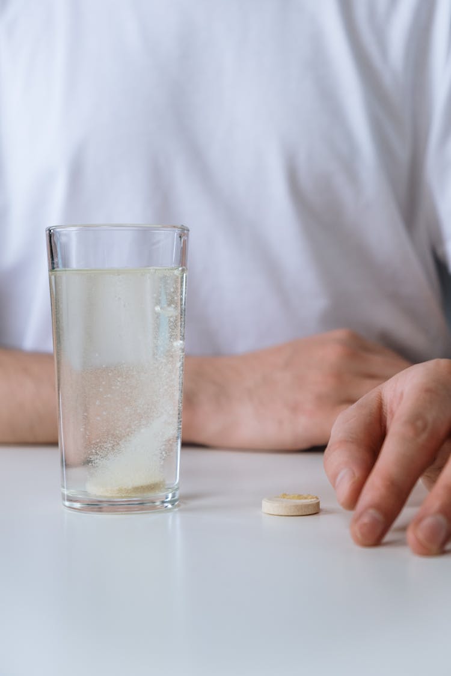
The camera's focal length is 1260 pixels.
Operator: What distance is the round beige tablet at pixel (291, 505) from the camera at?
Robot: It's roughly 550 mm from the lens.
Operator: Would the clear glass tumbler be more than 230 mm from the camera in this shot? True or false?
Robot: True
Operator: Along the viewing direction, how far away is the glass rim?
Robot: Close to 540 mm.
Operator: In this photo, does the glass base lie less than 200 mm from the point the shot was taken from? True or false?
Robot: False
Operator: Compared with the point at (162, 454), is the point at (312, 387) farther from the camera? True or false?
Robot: True
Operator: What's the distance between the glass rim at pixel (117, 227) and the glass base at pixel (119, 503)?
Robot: Close to 121 mm.
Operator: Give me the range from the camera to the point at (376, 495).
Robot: The depth is 482 mm.
